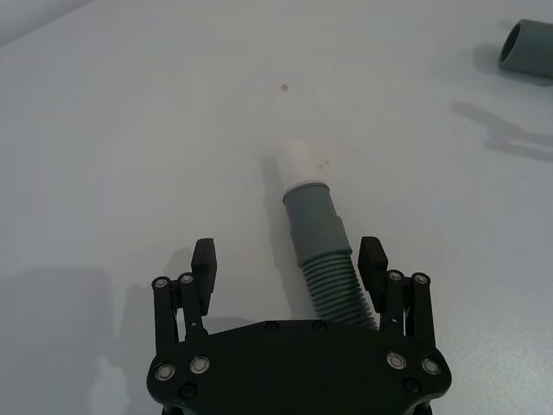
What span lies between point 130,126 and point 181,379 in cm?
16.4

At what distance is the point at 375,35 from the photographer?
0.26 metres

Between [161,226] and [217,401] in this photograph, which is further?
[161,226]

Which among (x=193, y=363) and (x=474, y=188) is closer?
(x=193, y=363)

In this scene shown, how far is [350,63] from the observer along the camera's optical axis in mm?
242

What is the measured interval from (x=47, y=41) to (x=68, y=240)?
15.6cm

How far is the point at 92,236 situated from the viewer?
0.593ft

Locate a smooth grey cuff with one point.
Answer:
(313,216)

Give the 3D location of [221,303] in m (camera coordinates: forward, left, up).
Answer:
(0.170, 0.027, -0.048)

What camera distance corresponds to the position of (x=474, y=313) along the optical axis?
0.576 feet

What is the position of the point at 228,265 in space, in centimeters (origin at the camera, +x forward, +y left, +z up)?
(17.9, 2.5, -3.0)

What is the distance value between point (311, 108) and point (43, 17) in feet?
0.67

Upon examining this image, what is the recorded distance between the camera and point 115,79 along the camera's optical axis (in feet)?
0.74

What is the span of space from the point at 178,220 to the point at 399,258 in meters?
0.12

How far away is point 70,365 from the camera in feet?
0.51

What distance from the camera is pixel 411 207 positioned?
0.651ft

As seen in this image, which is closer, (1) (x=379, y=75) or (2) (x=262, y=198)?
(2) (x=262, y=198)

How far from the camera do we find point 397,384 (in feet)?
0.32
